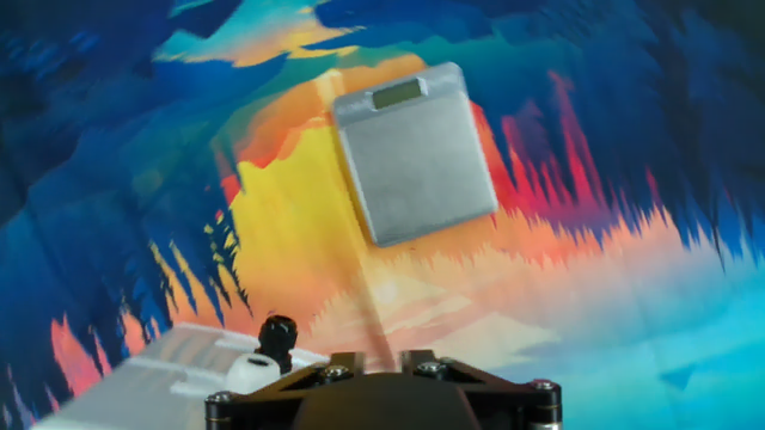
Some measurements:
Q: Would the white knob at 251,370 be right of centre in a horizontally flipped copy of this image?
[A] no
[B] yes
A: [B]
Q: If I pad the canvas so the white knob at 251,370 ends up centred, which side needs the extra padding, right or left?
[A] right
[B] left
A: [B]
